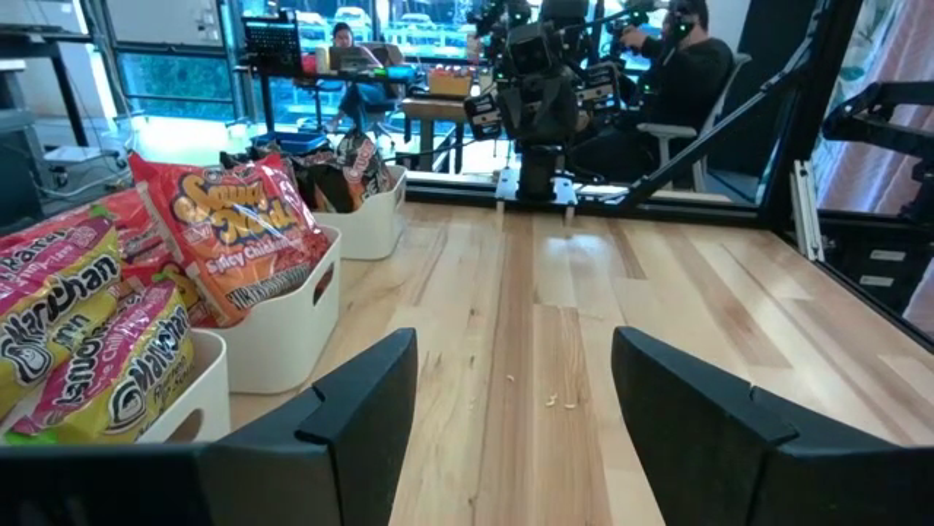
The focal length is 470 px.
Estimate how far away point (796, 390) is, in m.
0.377
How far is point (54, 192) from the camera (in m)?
2.841
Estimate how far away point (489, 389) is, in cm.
35.9
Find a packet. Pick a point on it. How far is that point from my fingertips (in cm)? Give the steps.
Where the fingertips would meet: at (515, 351), depth ≈ 11.0 cm
Packet: at (114, 387), depth ≈ 17.7 cm
Forward = object depth − fingertip depth = 17.7 − 11.0 = 6.7 cm
Right of the fingertips ≈ -14.5 cm
Down from the fingertips ≈ 2.6 cm
Straight-line distance = √(forward² + right² + down²) = √(6.7² + (-14.5)² + 2.6²) = 16.2 cm
